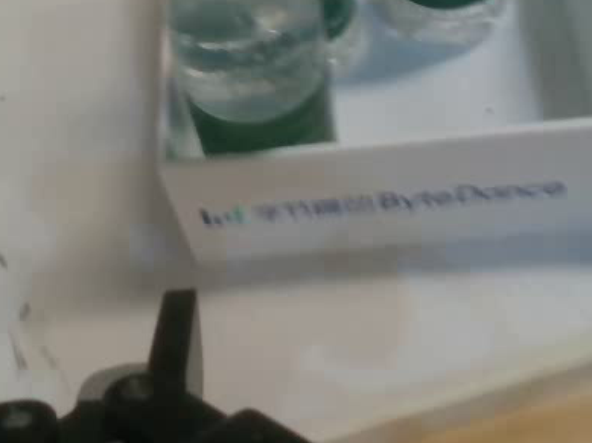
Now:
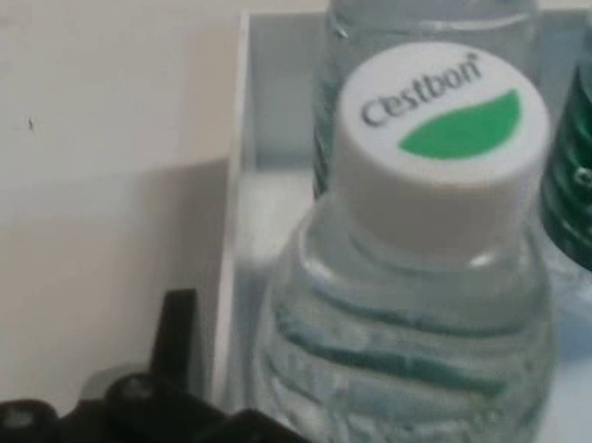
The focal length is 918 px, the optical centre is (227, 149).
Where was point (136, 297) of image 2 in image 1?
[129, 70]
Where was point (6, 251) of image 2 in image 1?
[40, 52]
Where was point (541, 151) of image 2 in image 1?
out of view
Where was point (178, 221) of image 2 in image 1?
[155, 19]
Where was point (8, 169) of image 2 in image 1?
out of view
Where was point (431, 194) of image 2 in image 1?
out of view
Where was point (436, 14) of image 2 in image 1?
out of view
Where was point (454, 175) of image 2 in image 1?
out of view
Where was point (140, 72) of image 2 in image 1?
out of view
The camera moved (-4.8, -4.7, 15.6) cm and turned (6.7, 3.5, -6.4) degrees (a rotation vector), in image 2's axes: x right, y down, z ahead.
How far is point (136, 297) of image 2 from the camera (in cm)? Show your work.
Same point in image 1: (129, 70)
Lens distortion: small
With the camera's turn undone = (129, 70) rotated by (-6.7, -3.5, 6.4) degrees = (76, 164)
Parallax in y = 164 - 297 = -133 px
Pixels from centre = 164 - 149 = 15 px
Depth = (focal length · move down - pixels from centre · move ahead) / parallax = (918 · (-4.7) - 15 · 15.6) / (-133) = (-4314.6 - 234) / (-133) = -4548.6 / (-133) = 34.2 cm
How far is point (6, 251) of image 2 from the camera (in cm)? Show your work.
Same point in image 1: (40, 52)
Lens distortion: small
With the camera's turn undone = (40, 52) rotated by (-6.7, -3.5, 6.4) degrees = (-12, 135)
Parallax in y = 135 - 251 = -116 px
Pixels from centre = 135 - 149 = -14 px
Depth = (focal length · move down - pixels from centre · move ahead) / parallax = (918 · (-4.7) - (-14) · 15.6) / (-116) = (-4314.6 - (-218.4)) / (-116) = -4096.2 / (-116) = 35.3 cm
